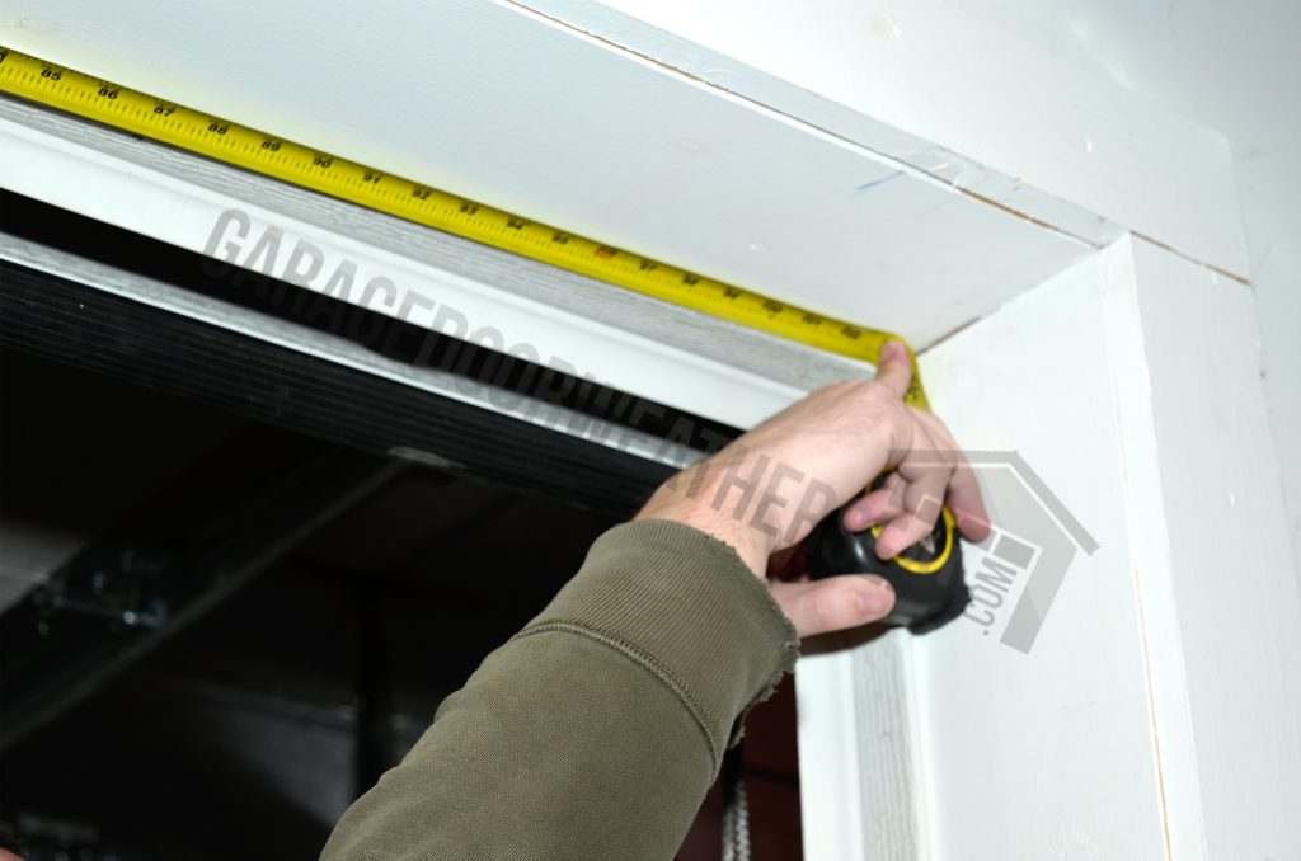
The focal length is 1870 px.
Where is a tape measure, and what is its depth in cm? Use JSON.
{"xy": [905, 573], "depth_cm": 86.3}
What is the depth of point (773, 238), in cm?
86.8
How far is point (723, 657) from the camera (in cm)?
77.3
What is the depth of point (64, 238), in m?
0.83
